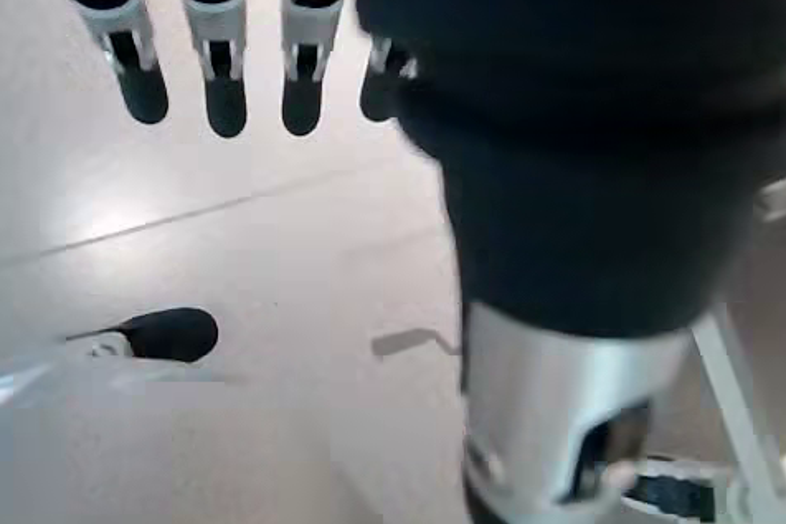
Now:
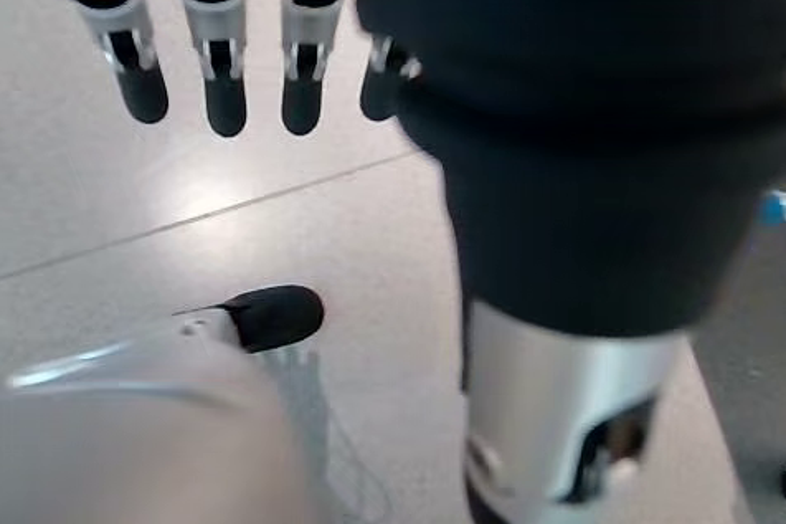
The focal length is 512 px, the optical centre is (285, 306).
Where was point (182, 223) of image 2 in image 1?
[79, 245]
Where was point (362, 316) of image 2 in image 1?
[257, 340]
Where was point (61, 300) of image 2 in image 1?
out of view
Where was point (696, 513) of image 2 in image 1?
hidden
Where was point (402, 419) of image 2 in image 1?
[294, 438]
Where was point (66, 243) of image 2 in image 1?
out of view
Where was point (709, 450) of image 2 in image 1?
hidden
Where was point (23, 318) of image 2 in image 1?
out of view
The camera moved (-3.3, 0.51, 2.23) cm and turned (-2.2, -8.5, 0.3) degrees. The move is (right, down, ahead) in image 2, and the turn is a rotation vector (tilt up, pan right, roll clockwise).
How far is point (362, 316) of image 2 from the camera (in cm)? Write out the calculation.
In image 1: (257, 340)
Lens distortion: small
With the camera's turn undone = (257, 340) rotated by (2.2, 8.5, -0.3) degrees = (333, 320)
Parallax in x = 333 - 362 = -29 px
Pixels from centre = 333 - 285 = 48 px
Depth = (focal length * move right - pixels from centre * move ahead) / parallax = (512 * (-3.3) - 48 * 2.23) / (-29) = (-1689.6 - 107.04) / (-29) = -1796.64 / (-29) = 62.0 cm
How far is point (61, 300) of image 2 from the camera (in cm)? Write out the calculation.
In image 1: out of view, so can't triangulate
Estimated depth ≈ 59.1 cm
